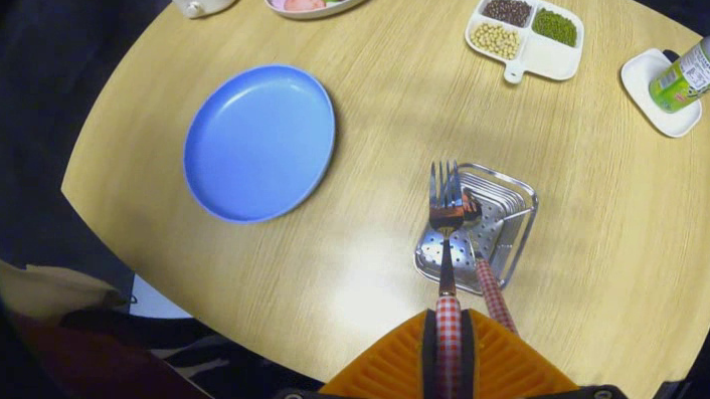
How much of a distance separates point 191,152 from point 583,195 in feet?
1.526

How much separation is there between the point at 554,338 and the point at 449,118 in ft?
0.975

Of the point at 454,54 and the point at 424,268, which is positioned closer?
the point at 424,268

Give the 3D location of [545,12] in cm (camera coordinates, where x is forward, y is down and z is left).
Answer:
(33.3, -30.6, -24.8)

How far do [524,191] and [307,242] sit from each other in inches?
9.17

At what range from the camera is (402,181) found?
336 millimetres

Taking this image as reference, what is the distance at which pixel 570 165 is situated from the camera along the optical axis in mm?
299

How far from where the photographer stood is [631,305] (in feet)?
0.811

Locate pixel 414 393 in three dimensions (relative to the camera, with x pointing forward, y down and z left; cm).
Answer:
(7.9, 6.5, -1.2)

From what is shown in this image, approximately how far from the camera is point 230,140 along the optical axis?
1.252ft

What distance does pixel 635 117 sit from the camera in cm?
28.8

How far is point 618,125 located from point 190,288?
572 millimetres

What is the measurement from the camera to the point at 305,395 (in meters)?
0.075

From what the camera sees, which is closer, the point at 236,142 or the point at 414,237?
the point at 414,237

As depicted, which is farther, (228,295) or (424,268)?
(228,295)

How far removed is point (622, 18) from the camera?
0.314 metres

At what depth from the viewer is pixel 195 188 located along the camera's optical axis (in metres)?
0.360

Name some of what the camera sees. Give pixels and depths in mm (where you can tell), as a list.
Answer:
- checked-handled metal fork (447, 207)
- blue plate (259, 141): 374 mm
- spoon (495, 294)
- square wire cutlery holder (517, 225)
